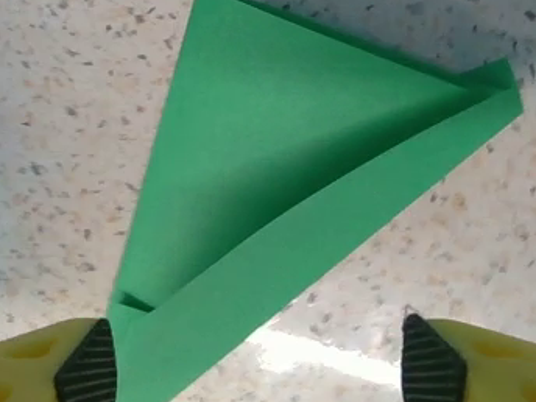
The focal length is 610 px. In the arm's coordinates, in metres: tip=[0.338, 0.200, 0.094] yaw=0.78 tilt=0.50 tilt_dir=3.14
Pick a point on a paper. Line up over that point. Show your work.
Paper: at (303, 133)
Going straight down, the gripper lands at: (354, 230)
Error right in the image ≈ -0.013 m
Error up in the image ≈ 0.025 m
Image right, in the arm's axes = (cos(yaw), sin(yaw)) = (cos(0.78), sin(0.78)) = (0.711, 0.703)
Image up, in the arm's axes = (-sin(yaw), cos(yaw)) = (-0.703, 0.711)
Move = error right × image right + error up × image up = -0.013 × (0.711, 0.703) + 0.025 × (-0.703, 0.711) = (-0.027, 0.009) m
New position = tip + move = (0.338, 0.200) + (-0.027, 0.009) = (0.311, 0.209) m
Distance to move = √((-0.027)² + 0.009²) = 0.028 m
Lined up before moving (within 0.02 m)? 0.028 ≥ 0.02, so no
